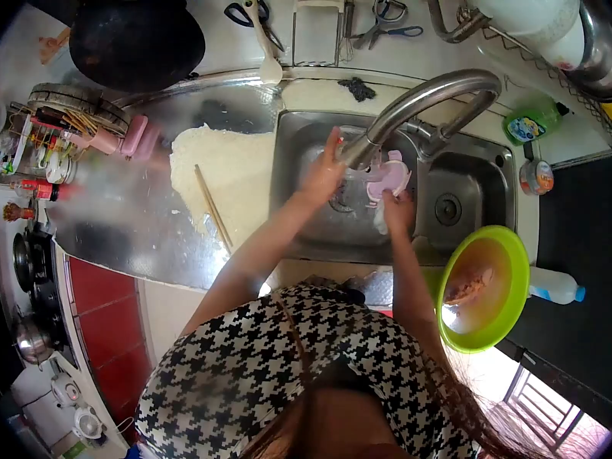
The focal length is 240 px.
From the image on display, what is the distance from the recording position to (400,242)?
17.56 inches

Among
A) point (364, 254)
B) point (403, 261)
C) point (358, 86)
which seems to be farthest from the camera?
point (364, 254)

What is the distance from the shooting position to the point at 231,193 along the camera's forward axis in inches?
21.95

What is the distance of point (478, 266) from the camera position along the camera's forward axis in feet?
1.536

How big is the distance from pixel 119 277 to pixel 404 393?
1.603 m

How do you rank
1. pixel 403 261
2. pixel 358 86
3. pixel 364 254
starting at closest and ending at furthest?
pixel 403 261
pixel 358 86
pixel 364 254

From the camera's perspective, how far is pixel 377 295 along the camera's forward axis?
53.9cm

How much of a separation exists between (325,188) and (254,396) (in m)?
0.352

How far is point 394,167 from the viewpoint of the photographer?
1.764ft

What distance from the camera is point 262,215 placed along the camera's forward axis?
22.05 inches

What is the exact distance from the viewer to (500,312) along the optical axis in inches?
17.60

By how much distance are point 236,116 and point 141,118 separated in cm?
33.8

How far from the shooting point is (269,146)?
0.553m

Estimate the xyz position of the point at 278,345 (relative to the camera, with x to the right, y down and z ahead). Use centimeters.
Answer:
(-2.9, 12.3, 22.7)

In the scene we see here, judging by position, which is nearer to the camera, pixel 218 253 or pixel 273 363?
pixel 273 363

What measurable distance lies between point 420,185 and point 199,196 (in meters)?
0.585

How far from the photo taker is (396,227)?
1.505 ft

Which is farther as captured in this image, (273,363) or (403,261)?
(403,261)

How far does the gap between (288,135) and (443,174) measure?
0.593 m

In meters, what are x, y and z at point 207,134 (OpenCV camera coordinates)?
(-0.265, -0.253, 0.560)

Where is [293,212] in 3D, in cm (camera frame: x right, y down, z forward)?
(-2.1, -2.9, 40.2)

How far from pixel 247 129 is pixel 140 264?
51.0 cm
